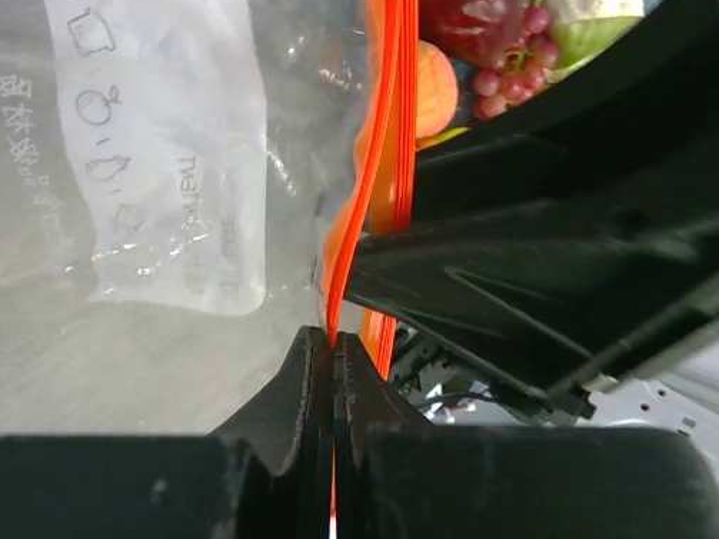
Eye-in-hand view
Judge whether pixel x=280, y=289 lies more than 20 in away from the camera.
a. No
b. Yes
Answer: a
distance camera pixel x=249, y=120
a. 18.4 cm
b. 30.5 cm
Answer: b
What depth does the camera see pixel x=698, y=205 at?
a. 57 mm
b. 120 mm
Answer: b
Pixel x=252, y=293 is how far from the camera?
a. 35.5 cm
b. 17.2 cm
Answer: a
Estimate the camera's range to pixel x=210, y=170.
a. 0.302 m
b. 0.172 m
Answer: a
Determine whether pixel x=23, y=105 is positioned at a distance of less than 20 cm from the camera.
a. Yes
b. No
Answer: b
